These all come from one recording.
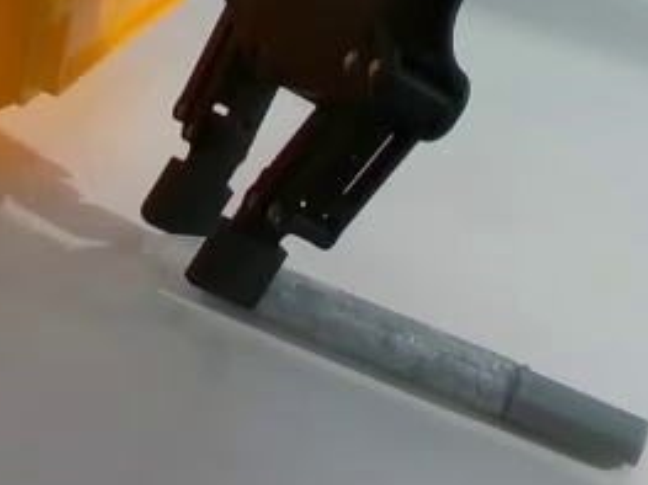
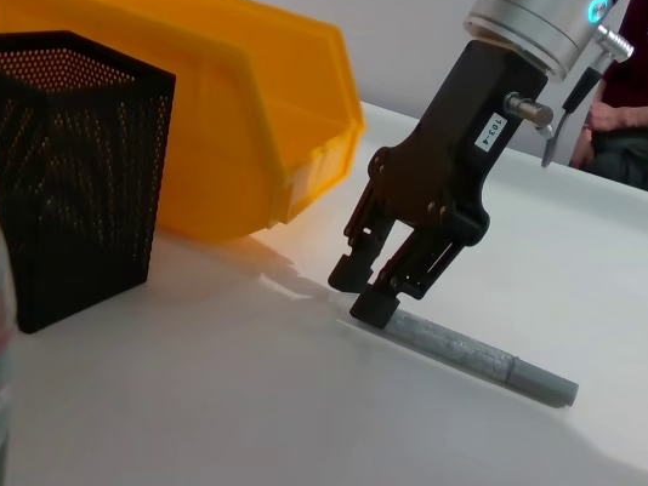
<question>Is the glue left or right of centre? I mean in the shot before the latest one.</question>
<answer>right</answer>
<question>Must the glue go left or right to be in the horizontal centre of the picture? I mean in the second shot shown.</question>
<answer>left</answer>
